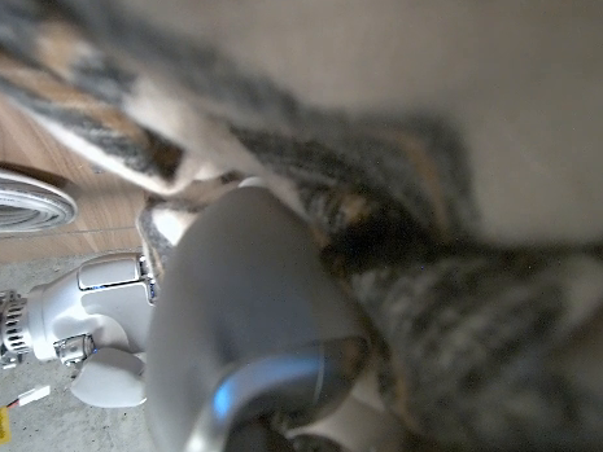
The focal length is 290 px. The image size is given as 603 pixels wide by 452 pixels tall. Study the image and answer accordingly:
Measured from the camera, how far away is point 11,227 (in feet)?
1.063

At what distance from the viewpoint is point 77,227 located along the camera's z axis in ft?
1.456

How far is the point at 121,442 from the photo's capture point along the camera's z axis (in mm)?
639

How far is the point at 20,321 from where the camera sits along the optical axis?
0.852ft

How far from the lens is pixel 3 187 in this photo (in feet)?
0.781

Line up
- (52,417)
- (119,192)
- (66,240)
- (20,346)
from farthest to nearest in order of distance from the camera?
(52,417), (66,240), (119,192), (20,346)

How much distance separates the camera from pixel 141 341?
28.5cm

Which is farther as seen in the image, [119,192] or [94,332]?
[119,192]

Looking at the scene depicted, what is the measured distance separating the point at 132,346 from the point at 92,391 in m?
0.043

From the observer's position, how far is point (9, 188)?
0.241 meters

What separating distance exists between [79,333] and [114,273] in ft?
0.186

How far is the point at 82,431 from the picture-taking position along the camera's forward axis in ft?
2.017

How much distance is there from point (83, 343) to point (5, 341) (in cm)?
5.5

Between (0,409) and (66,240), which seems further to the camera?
(66,240)

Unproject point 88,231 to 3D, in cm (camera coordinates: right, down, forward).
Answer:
(-33.8, 0.9, 47.5)

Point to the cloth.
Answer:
(481,257)

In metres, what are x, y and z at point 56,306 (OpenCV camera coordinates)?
(-0.222, 0.068, 0.268)

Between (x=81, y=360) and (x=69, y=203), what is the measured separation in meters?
0.143
